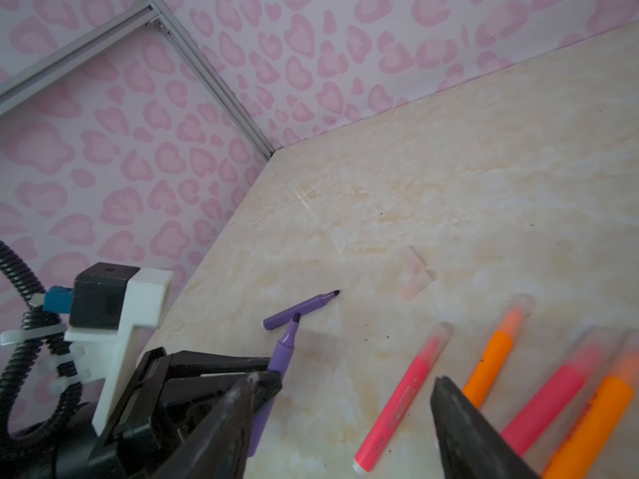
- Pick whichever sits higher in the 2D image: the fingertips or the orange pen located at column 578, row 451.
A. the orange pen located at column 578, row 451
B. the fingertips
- B
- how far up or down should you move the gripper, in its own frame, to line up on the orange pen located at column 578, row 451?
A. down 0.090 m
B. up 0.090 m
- A
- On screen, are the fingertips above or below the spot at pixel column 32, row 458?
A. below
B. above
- B
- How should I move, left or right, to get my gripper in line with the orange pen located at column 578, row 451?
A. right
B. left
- A
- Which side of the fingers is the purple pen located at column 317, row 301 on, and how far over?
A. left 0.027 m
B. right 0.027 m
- A
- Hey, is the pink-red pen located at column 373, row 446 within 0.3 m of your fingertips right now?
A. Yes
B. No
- A
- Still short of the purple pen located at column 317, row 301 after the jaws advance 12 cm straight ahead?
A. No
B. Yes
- B
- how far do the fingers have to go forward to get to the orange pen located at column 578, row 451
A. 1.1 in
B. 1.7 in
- A
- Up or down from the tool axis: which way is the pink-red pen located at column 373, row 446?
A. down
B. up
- A
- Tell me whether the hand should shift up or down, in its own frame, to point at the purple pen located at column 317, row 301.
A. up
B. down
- B
